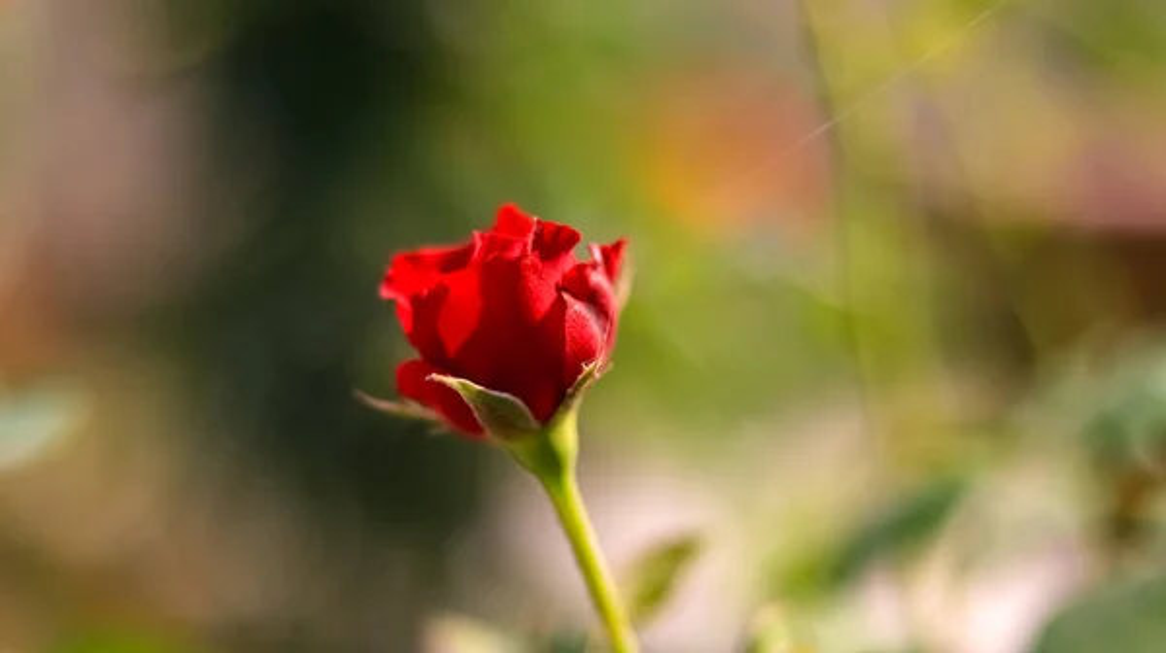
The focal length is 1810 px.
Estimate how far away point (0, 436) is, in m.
0.39
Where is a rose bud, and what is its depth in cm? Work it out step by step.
Location: (504, 325)
Opposite edges: (383, 403), (622, 247)
Apparent size = √((622 - 383)² + (403 - 247)²) = 285 px
Physical size ≈ 4.2 cm
Distance from the camera = focal length × physical size / apparent size = 1810 × 4.2 / 285 = 26.7 cm
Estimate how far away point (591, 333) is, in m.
0.27
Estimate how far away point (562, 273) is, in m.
0.27
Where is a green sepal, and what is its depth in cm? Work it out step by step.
Location: (494, 409)
Opposite edges: (430, 376), (535, 432)
Apparent size = √((535 - 430)² + (432 - 376)²) = 119 px
Physical size ≈ 1.8 cm
Distance from the camera = focal length × physical size / apparent size = 1810 × 1.8 / 119 = 27.4 cm
